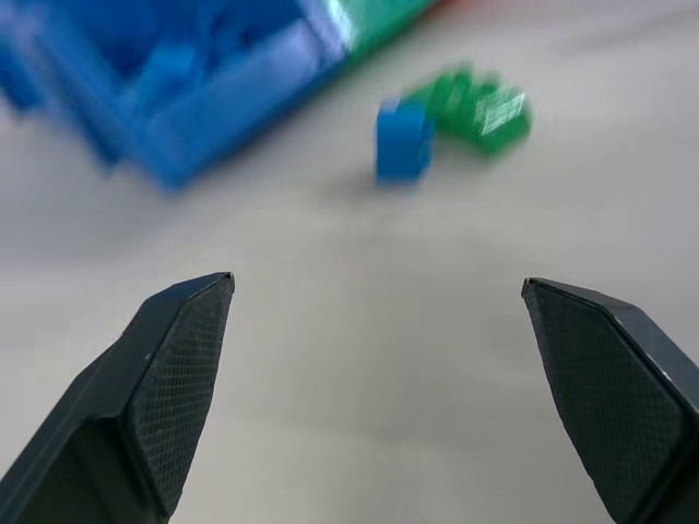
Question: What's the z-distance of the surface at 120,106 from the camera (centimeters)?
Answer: Around 17.8 centimeters.

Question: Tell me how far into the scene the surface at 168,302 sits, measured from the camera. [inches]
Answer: Around 2.9 inches.

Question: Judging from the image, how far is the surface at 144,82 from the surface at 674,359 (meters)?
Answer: Around 0.201 meters.

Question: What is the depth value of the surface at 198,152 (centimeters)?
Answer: Around 18.5 centimeters.

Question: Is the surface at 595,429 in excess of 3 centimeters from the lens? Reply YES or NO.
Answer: YES.

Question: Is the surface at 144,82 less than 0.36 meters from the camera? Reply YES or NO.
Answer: YES.

